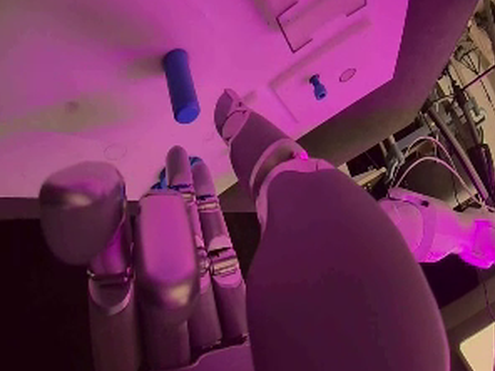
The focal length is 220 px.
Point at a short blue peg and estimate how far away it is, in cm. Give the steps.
Location: (181, 84)
Edges: (173, 51), (189, 123)
Size in pixels = sqrt((189 - 173)^2 + (123 - 51)^2) = 74 px
Physical size: about 4.2 cm
Depth = focal length * physical size / size in pixels = 220 * 4.2 / 74 = 12.5 cm
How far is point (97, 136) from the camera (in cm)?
15.2
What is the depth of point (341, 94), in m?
0.278
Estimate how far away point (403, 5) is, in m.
0.163
